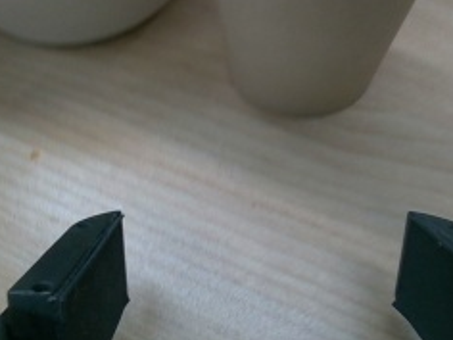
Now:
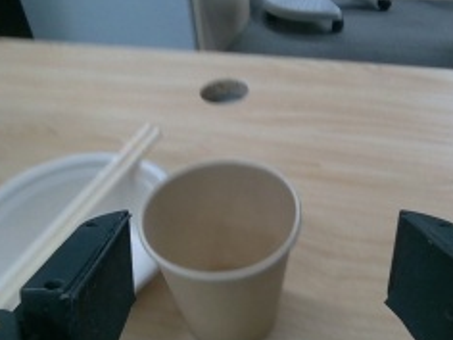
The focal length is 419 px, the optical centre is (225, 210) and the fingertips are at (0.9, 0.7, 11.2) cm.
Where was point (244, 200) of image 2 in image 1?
out of view
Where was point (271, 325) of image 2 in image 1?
[362, 92]
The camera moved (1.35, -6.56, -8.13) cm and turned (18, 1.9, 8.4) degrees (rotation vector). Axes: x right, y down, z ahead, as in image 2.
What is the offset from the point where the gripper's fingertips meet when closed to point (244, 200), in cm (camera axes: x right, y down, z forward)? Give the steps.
Same point in image 1: out of view, so can't triangulate
Estimated depth ≈ 22.1 cm
Right of the camera = (x - centre x) × depth / focal length = (244 - 225) × 22.1 / 419 = 1.0 cm
Down from the camera = (y - centre y) × depth / focal length = (200 - 210) × 22.1 / 419 = -0.5 cm
Offset = (right, down, depth) - fingertips = (1.0, -0.5, 22.1) - (0.9, 0.7, 11.2) = (0.1, -1.2, 10.9) cm
Is that point where the fingertips would close? no
